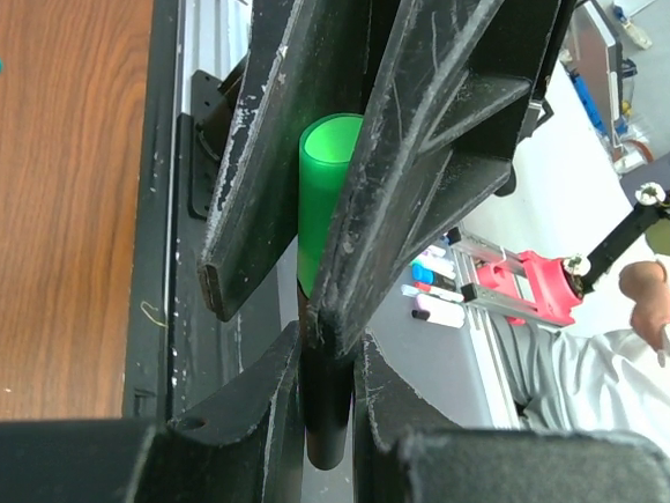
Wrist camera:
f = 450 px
<question>Between the surface at (x=575, y=352) and the surface at (x=116, y=35), which is further from where the shot was taken? Reply in plain English.</question>
<answer>The surface at (x=575, y=352) is deeper.</answer>
<question>Guess how far the surface at (x=305, y=187) is from the lens. Use millimeters. Reply in plain English.</question>
<answer>The surface at (x=305, y=187) sits about 83 millimeters away.</answer>
<question>nearer the camera? the surface at (x=270, y=42) or the surface at (x=566, y=368)
Reply in plain English.</question>
<answer>Should be the surface at (x=270, y=42).</answer>
<question>Give an estimate of the distance between the surface at (x=575, y=352) and the surface at (x=596, y=338). Use millimeters. Reply in plain English.</question>
<answer>Approximately 82 millimeters.</answer>
